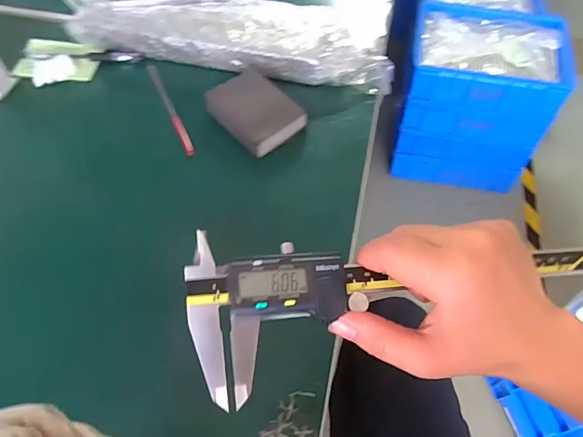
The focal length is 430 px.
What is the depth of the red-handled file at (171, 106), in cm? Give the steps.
Edges: (149, 64), (193, 156)
Physical size ≈ 11.8 cm
Size in the image = √((193 - 149)² + (156 - 64)²) = 102 px
Distance from the camera = focal length · physical size / size in the image = 430 · 11.8 / 102 = 49.7 cm
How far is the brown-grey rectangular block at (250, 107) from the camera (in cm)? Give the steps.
Edges: (219, 84), (283, 144)
Physical size ≈ 9.7 cm
Size in the image = √((283 - 219)² + (144 - 84)²) = 88 px
Distance from the camera = focal length · physical size / size in the image = 430 · 9.7 / 88 = 47.4 cm
